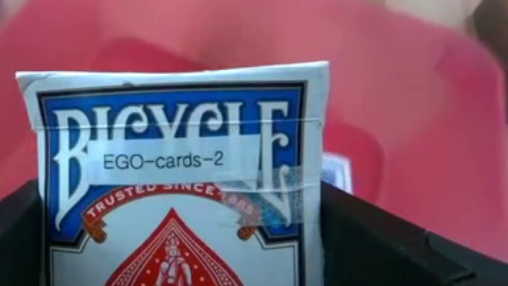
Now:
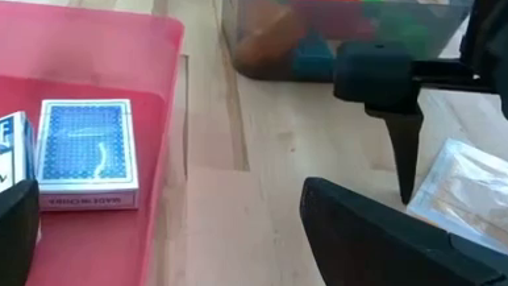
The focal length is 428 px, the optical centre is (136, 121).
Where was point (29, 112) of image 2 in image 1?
hidden
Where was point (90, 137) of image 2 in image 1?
hidden
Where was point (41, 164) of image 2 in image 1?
hidden
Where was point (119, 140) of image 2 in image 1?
hidden
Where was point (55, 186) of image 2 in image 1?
out of view
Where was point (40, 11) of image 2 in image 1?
out of view
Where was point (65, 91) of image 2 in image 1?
hidden
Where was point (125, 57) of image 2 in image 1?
[347, 68]
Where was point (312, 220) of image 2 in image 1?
on the gripper
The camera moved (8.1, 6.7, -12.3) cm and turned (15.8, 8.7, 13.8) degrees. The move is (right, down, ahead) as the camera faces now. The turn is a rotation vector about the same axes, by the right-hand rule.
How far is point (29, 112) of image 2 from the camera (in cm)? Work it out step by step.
Same point in image 1: hidden, so can't triangulate
Depth ~ 33.9 cm
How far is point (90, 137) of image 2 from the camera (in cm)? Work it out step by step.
Same point in image 1: hidden, so can't triangulate
Depth ~ 28.8 cm
